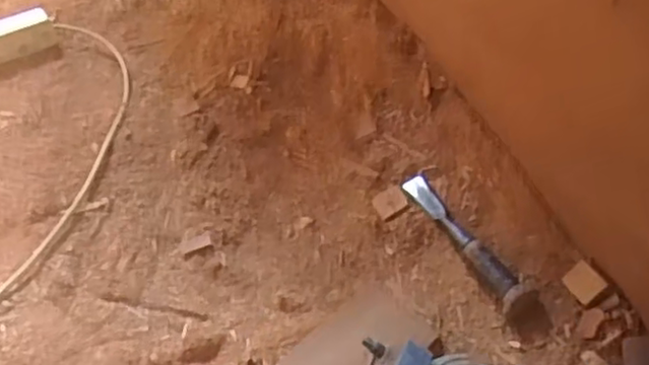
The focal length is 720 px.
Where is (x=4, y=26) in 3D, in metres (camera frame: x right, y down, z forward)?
(-0.541, -0.263, 1.217)

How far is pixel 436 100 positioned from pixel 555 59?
0.907 feet

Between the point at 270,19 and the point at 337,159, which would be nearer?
the point at 337,159

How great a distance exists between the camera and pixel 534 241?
875mm

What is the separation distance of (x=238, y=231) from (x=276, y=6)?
1.550 feet

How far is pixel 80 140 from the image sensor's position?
1078mm

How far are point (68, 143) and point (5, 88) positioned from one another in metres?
0.196

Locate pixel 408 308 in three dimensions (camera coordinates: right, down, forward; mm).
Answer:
(102, 153, 866)

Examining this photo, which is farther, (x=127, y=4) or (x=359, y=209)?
(x=127, y=4)

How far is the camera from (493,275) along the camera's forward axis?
84.6cm

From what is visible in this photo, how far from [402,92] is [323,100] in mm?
124

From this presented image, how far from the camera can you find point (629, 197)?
72.0 cm

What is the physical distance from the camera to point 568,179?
796 mm

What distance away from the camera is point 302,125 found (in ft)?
3.544

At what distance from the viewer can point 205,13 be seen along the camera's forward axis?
4.236 ft

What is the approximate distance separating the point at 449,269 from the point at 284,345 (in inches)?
9.05

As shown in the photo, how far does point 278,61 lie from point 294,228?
0.327 meters

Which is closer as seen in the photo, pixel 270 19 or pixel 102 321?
pixel 102 321

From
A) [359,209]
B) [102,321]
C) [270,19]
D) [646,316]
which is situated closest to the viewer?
[646,316]

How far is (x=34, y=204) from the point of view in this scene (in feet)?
3.291

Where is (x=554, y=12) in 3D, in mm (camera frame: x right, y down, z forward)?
(238, -176, 744)

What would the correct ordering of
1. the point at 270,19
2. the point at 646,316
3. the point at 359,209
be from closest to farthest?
1. the point at 646,316
2. the point at 359,209
3. the point at 270,19

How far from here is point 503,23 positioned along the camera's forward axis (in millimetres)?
831
